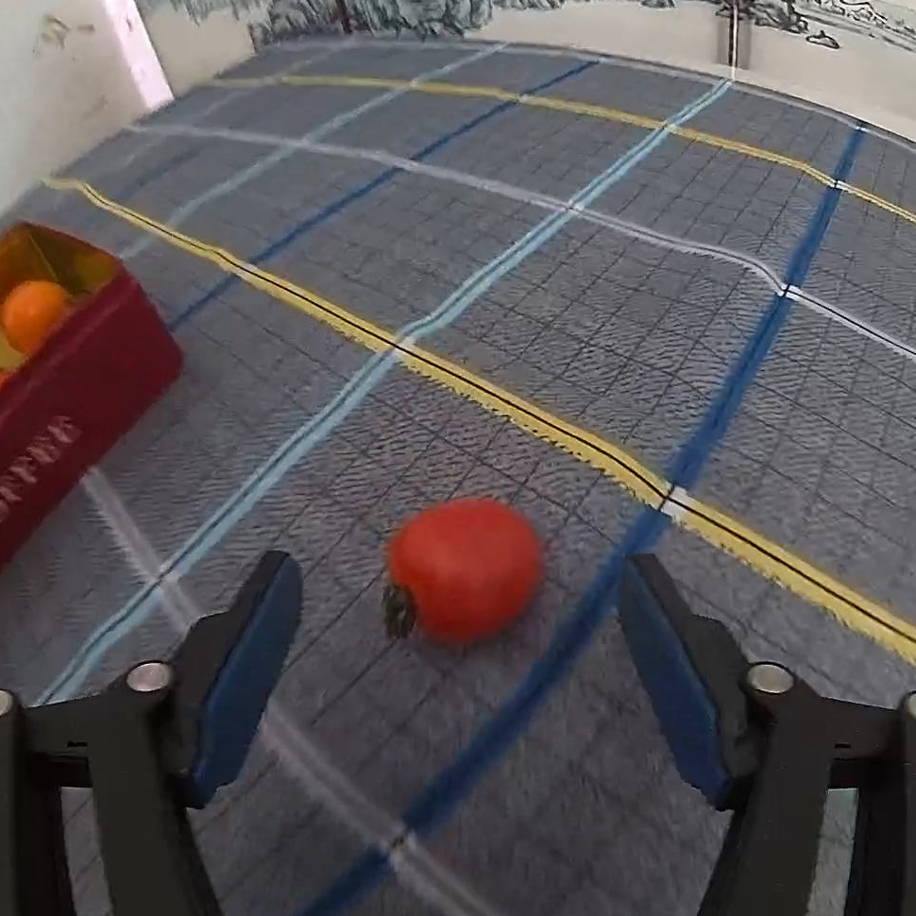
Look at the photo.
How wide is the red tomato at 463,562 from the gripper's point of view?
Approx. 1.3 inches.
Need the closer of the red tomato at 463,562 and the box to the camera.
The red tomato.
